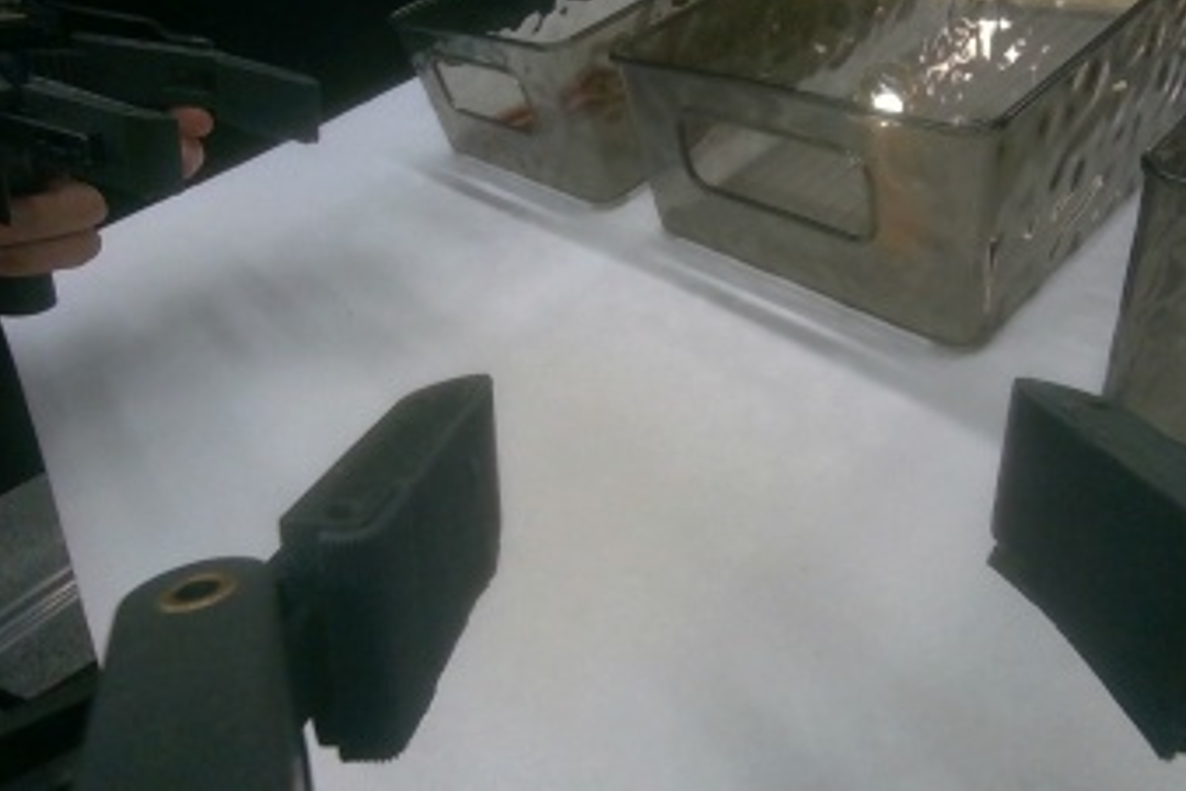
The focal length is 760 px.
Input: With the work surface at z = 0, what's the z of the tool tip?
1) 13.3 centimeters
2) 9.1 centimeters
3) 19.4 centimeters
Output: 2)
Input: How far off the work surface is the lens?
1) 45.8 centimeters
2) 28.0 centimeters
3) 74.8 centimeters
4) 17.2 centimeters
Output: 4)
